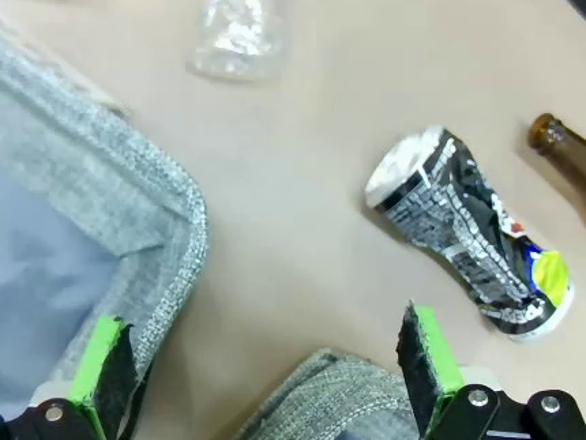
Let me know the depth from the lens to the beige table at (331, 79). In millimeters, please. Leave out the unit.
281
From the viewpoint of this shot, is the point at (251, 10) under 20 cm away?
No
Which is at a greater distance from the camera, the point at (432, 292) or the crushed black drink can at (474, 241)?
point at (432, 292)
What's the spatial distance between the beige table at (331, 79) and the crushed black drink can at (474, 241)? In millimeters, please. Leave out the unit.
122
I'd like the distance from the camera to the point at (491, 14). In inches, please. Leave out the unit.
12.3
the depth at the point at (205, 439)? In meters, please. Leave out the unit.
0.250
